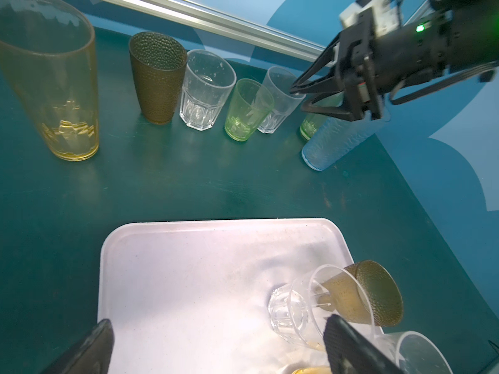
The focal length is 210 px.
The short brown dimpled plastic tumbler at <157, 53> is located 347 millimetres from the end effector's fingertips.
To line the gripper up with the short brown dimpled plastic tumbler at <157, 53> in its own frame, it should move 85 millimetres to the left and 136 millimetres up.
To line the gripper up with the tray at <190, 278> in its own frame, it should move 32 millimetres to the left and 104 millimetres down.
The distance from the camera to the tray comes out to 261 millimetres.
